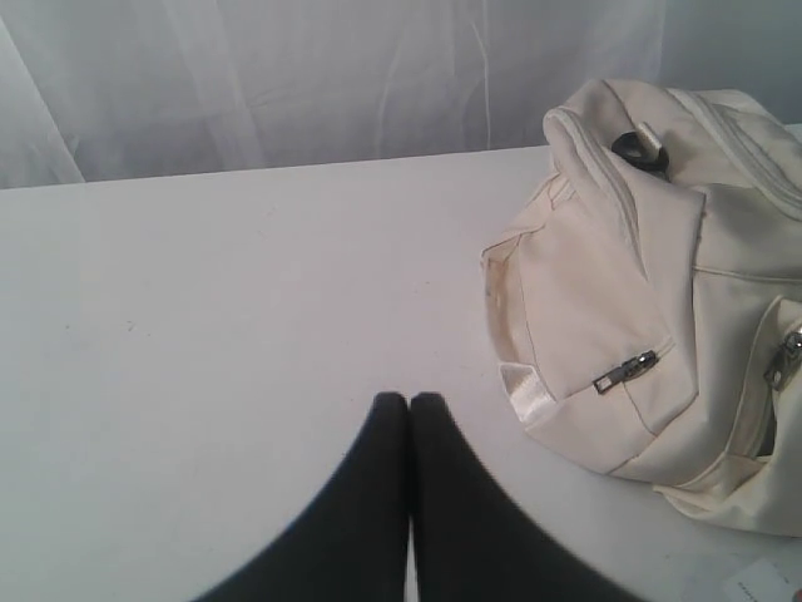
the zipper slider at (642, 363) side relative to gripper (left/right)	Right.
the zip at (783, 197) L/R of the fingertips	Right.
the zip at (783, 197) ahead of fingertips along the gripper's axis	18 cm.
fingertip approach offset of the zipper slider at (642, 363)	23 cm.
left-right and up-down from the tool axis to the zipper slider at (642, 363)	Right: 14 cm, down: 11 cm.
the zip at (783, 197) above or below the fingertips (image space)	Above.
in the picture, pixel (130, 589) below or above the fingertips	Below.
